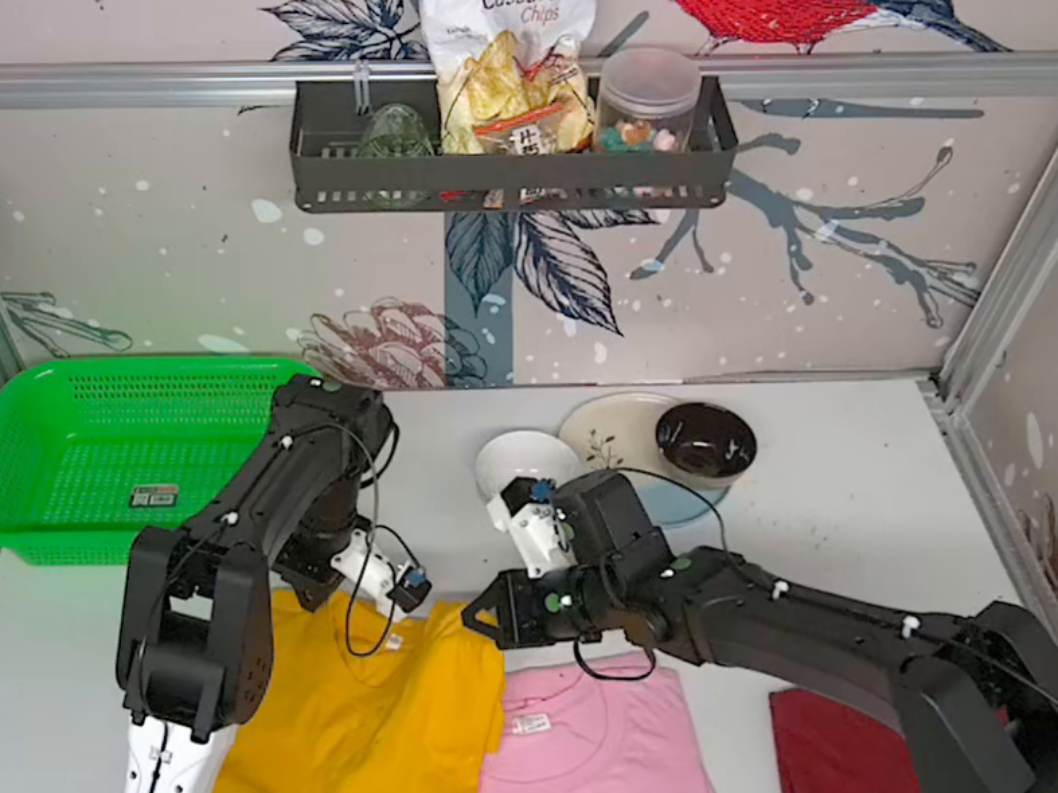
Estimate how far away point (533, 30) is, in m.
0.856
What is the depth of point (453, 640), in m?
0.903
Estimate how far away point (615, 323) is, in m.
1.238
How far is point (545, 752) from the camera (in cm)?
91.2
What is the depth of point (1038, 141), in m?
1.045
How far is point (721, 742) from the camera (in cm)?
93.3
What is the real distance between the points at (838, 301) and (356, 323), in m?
0.605
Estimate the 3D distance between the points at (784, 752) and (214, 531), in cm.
58.6
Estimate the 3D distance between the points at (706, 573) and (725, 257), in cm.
60.6
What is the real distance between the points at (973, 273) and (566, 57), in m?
0.629
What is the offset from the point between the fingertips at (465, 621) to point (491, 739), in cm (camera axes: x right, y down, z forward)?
2.3, 10.6, -1.6
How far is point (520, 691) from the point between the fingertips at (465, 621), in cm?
11.4
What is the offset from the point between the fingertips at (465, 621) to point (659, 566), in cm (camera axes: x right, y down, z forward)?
14.5, -6.6, -15.5
